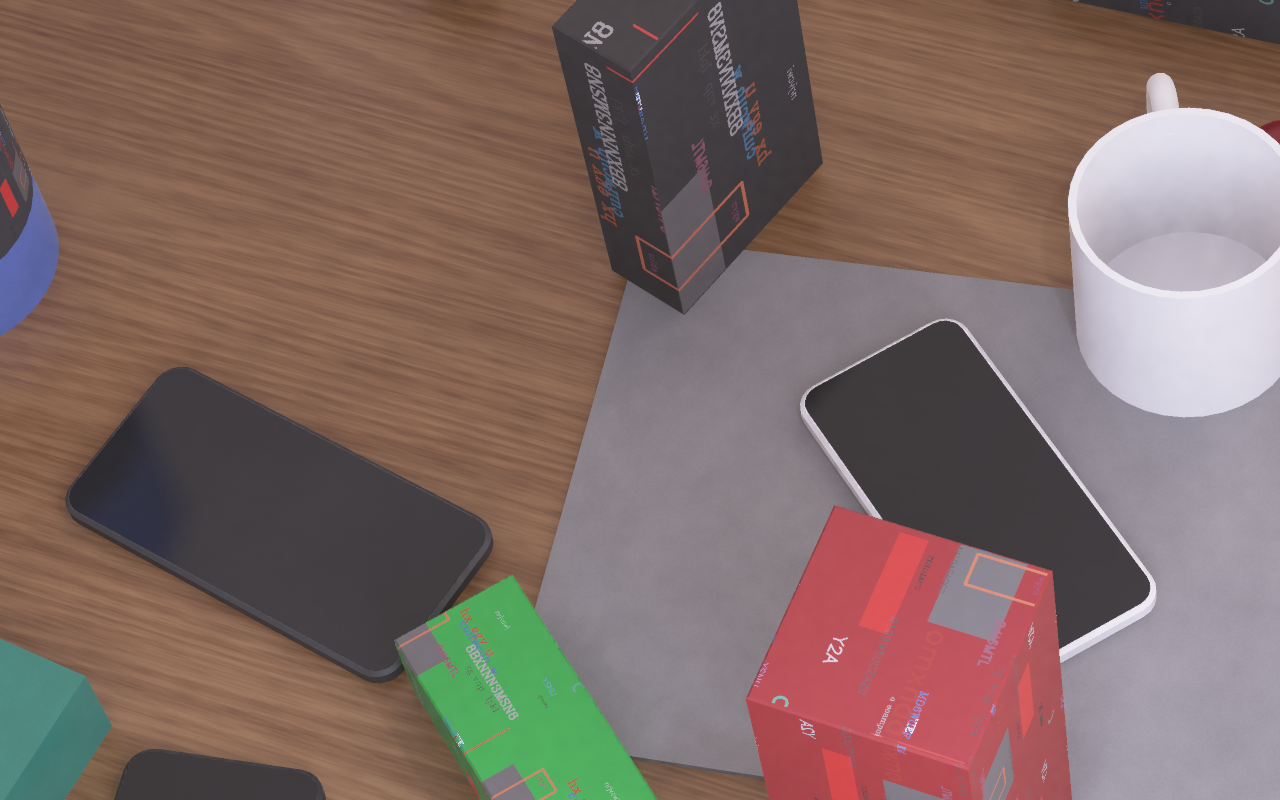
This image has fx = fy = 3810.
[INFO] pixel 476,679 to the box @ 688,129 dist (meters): 0.2
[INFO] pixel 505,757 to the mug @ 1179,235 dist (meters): 0.3
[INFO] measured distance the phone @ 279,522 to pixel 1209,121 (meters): 0.4
